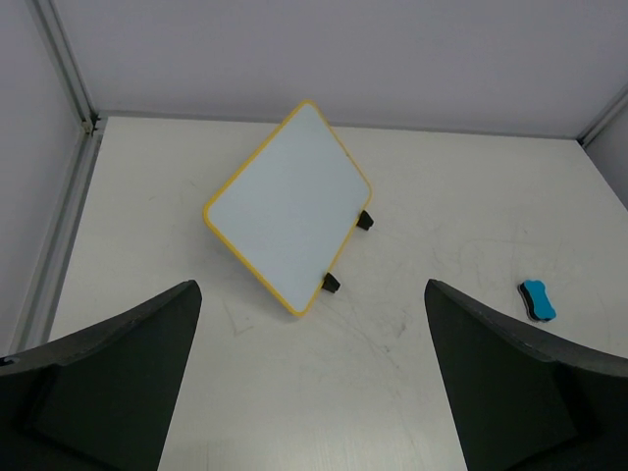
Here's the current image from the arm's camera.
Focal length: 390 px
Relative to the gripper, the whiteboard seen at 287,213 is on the left.
